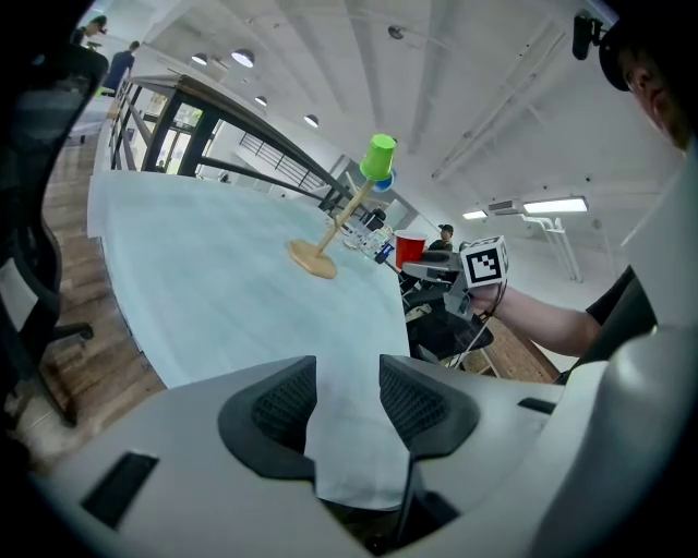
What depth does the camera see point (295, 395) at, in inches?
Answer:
The depth is 2.8 in.
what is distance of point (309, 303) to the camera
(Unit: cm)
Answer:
31.3 cm.
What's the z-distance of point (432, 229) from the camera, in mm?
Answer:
It's roughly 5319 mm from the lens.
